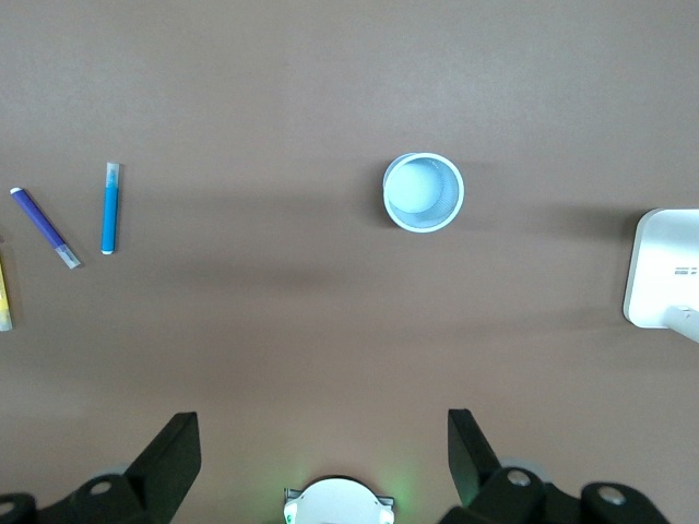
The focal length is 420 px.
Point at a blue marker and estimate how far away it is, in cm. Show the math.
Position in the image: (113, 168)
Endpoints: (108, 254), (113, 163)
Size in the image = sqrt((113 - 108)**2 + (254 - 163)**2) = 91 px
Actual size ~ 12.8 cm
Distance = focal length * actual size / size in the image = 420 * 12.8 / 91 = 59.1 cm
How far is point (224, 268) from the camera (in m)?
0.613
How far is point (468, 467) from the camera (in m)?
0.123
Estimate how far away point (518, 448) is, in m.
0.675
